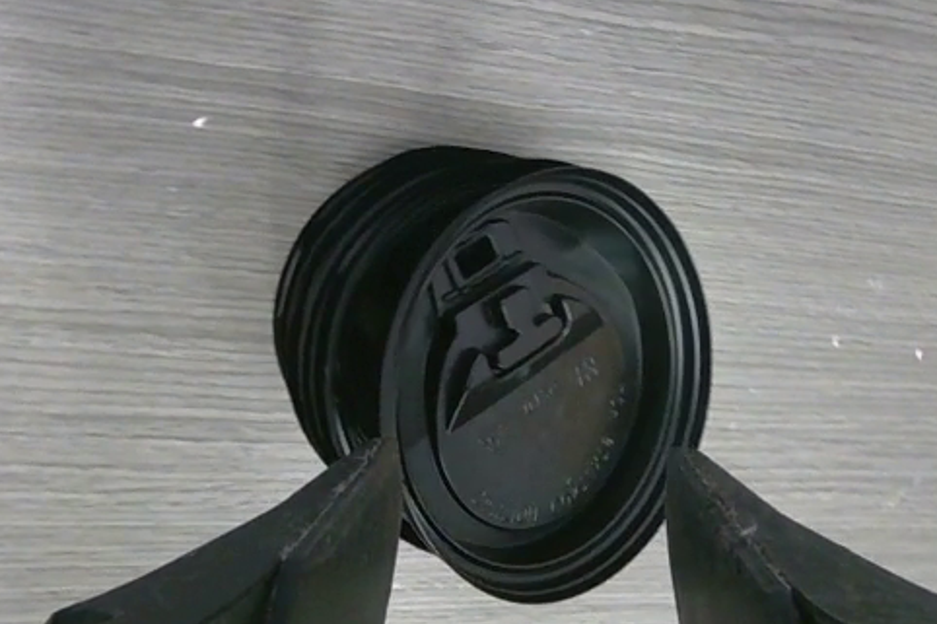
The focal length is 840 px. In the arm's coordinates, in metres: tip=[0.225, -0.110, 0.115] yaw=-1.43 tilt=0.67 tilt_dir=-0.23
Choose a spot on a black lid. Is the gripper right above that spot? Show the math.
Black lid: pixel (494, 335)
Where the gripper would land: (489, 406)
Gap right in the image ≈ 0.002 m
Gap up in the image ≈ 0.015 m
Image right, in the arm's axes = (cos(yaw), sin(yaw)) = (cos(-1.43), sin(-1.43)) = (0.140, -0.990)
Image up, in the arm's axes = (-sin(yaw), cos(yaw)) = (0.990, 0.140)
Move = gap right · image right + gap up · image up = 0.002 · (0.140, -0.990) + 0.015 · (0.990, 0.140) = (0.015, 0.000) m
New position = tip + move = (0.225, -0.110) + (0.015, 0.000) = (0.240, -0.110) m
Length of the move = √(0.015² + 0.000²) = 0.015 m
Lined up (within 0.02 m)? 0.015 < 0.02, so yes
